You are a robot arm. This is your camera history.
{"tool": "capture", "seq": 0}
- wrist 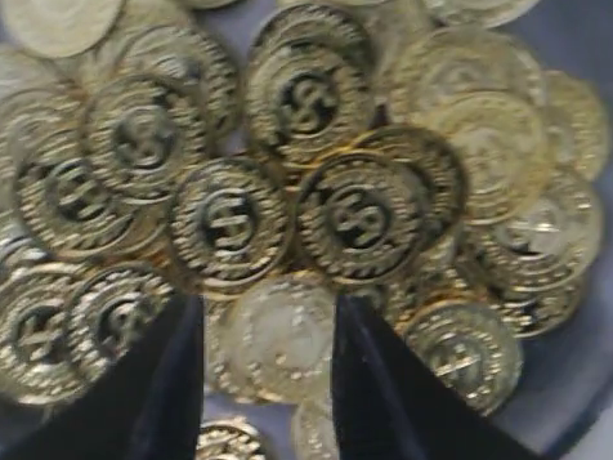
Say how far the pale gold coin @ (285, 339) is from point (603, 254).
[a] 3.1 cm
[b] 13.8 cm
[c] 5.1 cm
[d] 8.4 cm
[d] 8.4 cm
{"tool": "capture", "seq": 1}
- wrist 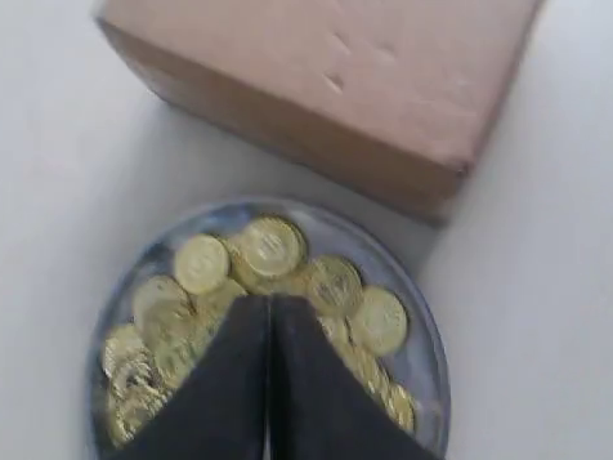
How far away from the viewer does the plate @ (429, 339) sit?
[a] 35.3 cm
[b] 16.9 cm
[a] 35.3 cm
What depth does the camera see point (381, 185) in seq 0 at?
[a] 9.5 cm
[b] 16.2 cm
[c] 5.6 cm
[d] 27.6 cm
[b] 16.2 cm
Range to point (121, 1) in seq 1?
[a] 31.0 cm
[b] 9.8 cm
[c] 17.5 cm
[a] 31.0 cm
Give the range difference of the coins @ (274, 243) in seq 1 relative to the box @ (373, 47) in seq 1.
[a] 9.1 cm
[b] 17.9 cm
[a] 9.1 cm
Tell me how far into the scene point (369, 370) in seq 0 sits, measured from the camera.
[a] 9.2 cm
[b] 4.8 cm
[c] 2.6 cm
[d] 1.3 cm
[a] 9.2 cm
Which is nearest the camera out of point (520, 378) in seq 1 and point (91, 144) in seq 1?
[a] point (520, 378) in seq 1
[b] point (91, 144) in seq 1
[a] point (520, 378) in seq 1
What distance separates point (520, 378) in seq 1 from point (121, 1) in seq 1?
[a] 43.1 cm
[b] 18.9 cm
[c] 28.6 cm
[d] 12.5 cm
[c] 28.6 cm
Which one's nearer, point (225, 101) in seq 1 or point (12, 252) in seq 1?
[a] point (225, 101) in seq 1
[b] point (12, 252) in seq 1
[a] point (225, 101) in seq 1
